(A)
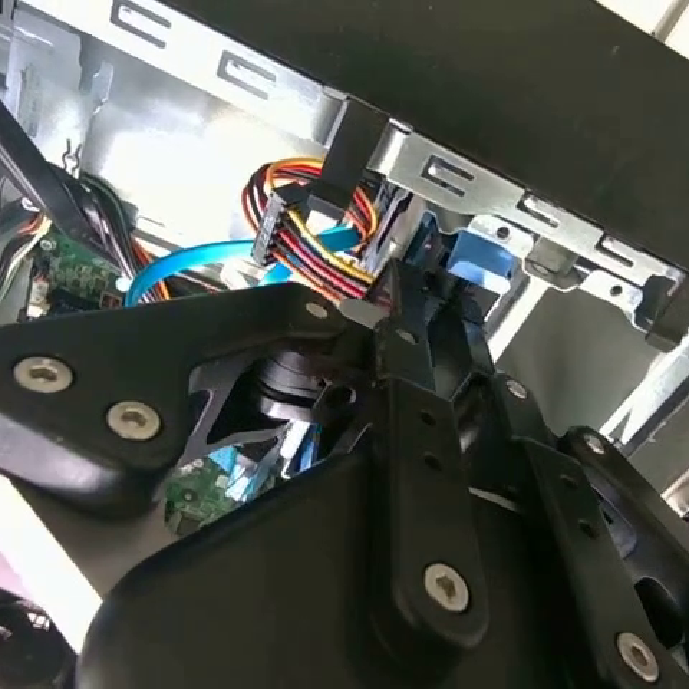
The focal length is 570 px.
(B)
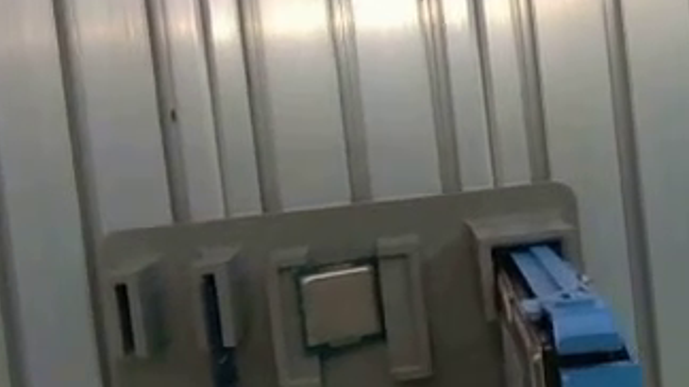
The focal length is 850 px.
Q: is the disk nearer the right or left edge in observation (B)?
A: right
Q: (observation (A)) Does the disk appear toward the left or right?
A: right
